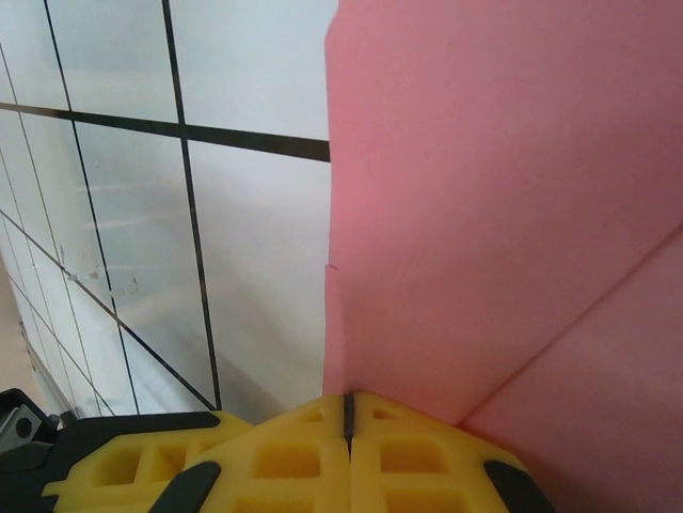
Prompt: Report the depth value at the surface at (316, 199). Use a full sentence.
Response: Measured from the camera, the surface at (316, 199) is 8.6 cm away.

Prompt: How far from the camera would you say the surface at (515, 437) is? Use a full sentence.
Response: Along the camera's viewing axis, the surface at (515, 437) is 6.8 cm out.

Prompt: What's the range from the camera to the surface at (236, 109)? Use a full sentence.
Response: The surface at (236, 109) has a depth from the camera of 9.6 cm.

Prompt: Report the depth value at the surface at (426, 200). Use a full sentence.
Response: Seen from the camera, the surface at (426, 200) lies at a depth of 6.8 cm.

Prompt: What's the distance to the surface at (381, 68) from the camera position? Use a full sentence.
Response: The photo places the surface at (381, 68) at a depth of 6.7 cm.

